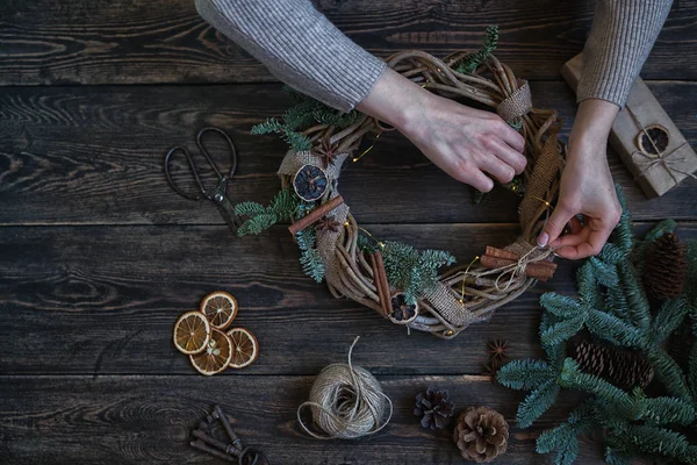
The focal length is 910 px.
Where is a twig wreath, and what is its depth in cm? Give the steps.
Position in the image: (401, 262)
Edge pixels: (241, 234), (561, 171)
Apparent span = sqrt((561 - 241)^2 + (234 - 171)^2) = 326 px
Real span ≈ 37.4 cm
Depth = focal length * real span / apparent span = 910 * 37.4 / 326 = 104.4 cm
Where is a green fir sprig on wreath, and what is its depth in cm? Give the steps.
Position in the image: (304, 120)
Edge pixels: (251, 129), (364, 114)
Apparent span = sqrt((364 - 251)^2 + (129 - 114)^2) = 114 px
Real span ≈ 13.1 cm
Depth = focal length * real span / apparent span = 910 * 13.1 / 114 = 104.6 cm
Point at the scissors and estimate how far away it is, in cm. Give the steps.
Position in the image: (222, 178)
Edge pixels: (196, 135), (234, 231)
Apparent span = sqrt((234 - 196)^2 + (231 - 135)^2) = 103 px
Real span ≈ 12.8 cm
Depth = focal length * real span / apparent span = 910 * 12.8 / 103 = 113.1 cm
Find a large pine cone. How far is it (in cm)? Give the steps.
Position in the image: (613, 365)
Edge pixels: (573, 351), (652, 378)
Apparent span = sqrt((652 - 573)^2 + (378 - 351)^2) = 83 px
Real span ≈ 9.6 cm
Depth = focal length * real span / apparent span = 910 * 9.6 / 83 = 105.3 cm
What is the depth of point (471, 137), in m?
1.012
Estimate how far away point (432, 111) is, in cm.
100.5
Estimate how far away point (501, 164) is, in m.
1.016
